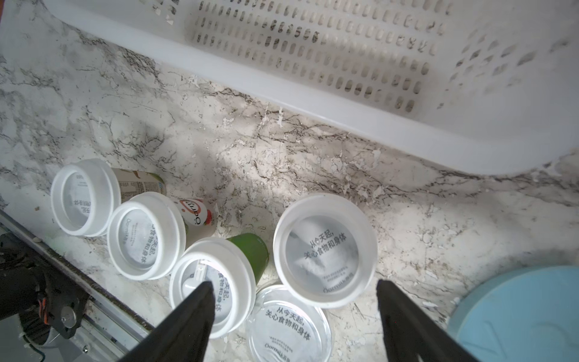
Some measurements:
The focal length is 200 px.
i want the round blue board located at <515, 321> where the white perforated basket located at <451, 80> is. how far left/right, up/down and forward/back in camera terms? Round it.
0.05 m left / 0.18 m up / 0.00 m forward
Which lateral direction in the image, right or left, should the yogurt jar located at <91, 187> be shifted to align with the gripper?
Right
Which way, up or down in the image, would the round blue board located at <515, 321> have to slide to end up at the yogurt jar?
Up
Does the gripper undershoot the yogurt jar with its fingertips when it advances 0.04 m in its pointing direction?
Yes
